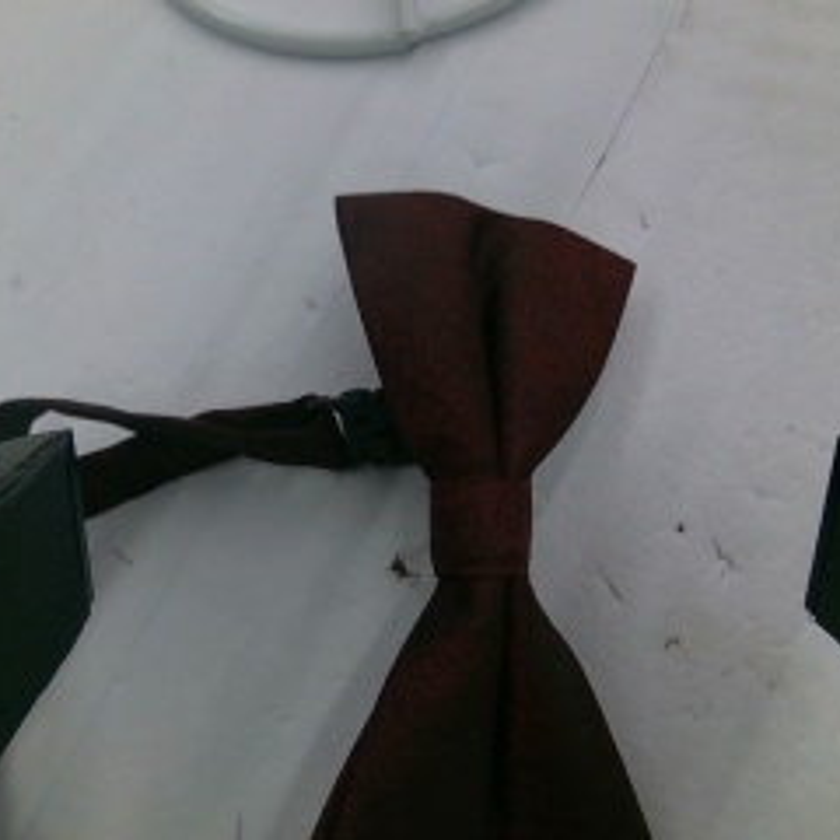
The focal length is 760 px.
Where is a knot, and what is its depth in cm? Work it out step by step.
Position in the image: (481, 505)
Opposite edges: (432, 528), (530, 528)
Size in pixels = 530 - 432 = 98 px
Actual size ≈ 1.5 cm
Distance from the camera = focal length · actual size / size in pixels = 760 · 1.5 / 98 = 11.6 cm
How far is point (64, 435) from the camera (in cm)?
9.1
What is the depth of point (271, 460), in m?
0.145
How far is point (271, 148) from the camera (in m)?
0.171
